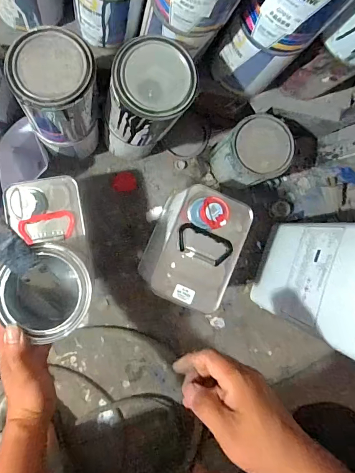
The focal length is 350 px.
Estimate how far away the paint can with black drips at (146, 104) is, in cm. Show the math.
Edges: (143, 36), (143, 157)
Real size ≈ 16.6 cm
Apparent size = 157 - 36 = 121 px
Distance from the camera = focal length · real size / apparent size = 350 · 16.6 / 121 = 48.0 cm
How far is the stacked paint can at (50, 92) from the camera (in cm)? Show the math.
Edges: (52, 26), (52, 143)
Real size ≈ 16.0 cm
Apparent size = 143 - 26 = 117 px
Distance from the camera = focal length · real size / apparent size = 350 · 16.0 / 117 = 47.9 cm
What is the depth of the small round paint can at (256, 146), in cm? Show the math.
Edges: (210, 152), (294, 152)
Real size ≈ 14.9 cm
Apparent size = 294 - 210 = 84 px
Distance from the camera = focal length · real size / apparent size = 350 · 14.9 / 84 = 62.1 cm
